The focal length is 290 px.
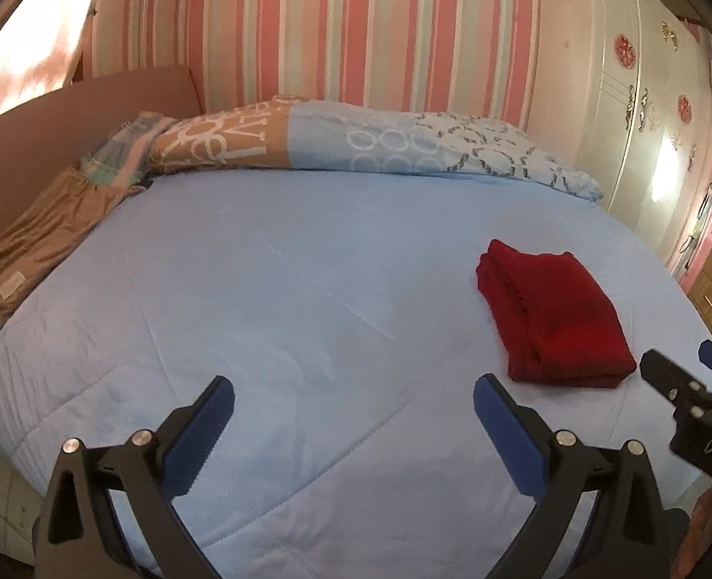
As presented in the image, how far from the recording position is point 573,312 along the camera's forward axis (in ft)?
1.09

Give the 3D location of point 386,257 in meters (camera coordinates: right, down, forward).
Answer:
(0.053, -0.054, 0.501)

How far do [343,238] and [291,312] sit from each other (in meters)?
0.21

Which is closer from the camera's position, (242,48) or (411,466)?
(411,466)

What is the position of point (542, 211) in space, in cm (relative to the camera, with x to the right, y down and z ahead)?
(56.1, -23.6, 73.4)

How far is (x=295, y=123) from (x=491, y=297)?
0.81 metres

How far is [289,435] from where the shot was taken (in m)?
0.26

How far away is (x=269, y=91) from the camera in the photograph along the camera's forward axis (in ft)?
4.83

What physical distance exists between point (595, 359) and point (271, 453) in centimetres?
39.3

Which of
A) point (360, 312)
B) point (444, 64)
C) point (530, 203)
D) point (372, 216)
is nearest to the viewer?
point (360, 312)

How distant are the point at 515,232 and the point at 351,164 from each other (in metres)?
0.52

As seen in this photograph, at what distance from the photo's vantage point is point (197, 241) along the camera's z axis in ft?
1.73

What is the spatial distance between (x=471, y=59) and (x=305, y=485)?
2.05 meters

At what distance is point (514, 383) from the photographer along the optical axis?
307 millimetres

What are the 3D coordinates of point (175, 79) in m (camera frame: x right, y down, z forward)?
(-1.082, -1.267, 1.174)

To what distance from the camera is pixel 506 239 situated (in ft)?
1.92

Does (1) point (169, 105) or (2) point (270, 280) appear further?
(1) point (169, 105)

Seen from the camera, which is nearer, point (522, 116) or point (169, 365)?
point (169, 365)

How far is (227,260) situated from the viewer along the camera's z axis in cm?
47.6

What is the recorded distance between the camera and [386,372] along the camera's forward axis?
0.32 meters

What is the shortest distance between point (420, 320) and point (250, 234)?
1.216 feet

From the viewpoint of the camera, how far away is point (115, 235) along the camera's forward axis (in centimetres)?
54.4

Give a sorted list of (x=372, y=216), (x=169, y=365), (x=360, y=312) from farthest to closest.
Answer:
(x=372, y=216)
(x=360, y=312)
(x=169, y=365)
